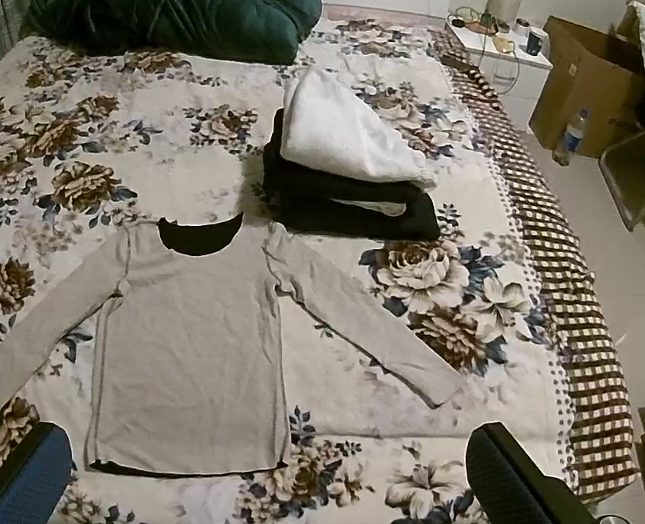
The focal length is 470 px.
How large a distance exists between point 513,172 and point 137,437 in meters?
1.054

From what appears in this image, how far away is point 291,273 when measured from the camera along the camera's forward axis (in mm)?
849

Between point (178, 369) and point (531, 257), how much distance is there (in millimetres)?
743

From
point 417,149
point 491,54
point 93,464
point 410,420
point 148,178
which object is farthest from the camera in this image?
point 491,54

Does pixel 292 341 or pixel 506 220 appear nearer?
pixel 292 341

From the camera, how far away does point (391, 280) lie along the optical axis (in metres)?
0.864

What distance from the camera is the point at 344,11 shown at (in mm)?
1704

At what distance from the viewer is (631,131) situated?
197.2cm

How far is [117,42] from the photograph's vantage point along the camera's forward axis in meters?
1.239

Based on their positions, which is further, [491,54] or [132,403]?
[491,54]

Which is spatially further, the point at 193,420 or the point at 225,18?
the point at 225,18

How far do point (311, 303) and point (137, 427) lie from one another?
357mm

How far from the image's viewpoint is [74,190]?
0.905 m

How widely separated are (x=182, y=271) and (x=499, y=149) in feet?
2.919

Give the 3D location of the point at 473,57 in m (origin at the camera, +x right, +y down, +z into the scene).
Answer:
(0.625, -0.825, 1.719)

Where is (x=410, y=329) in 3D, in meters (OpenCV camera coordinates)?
(0.156, 0.116, 0.808)

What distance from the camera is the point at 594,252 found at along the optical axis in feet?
5.701

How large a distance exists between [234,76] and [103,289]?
760 millimetres

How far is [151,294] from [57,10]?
1.192 m

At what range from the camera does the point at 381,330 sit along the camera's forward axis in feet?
2.615

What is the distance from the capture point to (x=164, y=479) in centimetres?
61.4

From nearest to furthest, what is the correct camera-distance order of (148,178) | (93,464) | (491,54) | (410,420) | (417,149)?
(93,464) < (410,420) < (148,178) < (417,149) < (491,54)

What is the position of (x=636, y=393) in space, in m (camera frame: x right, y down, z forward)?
(1.114, 0.428, 1.332)
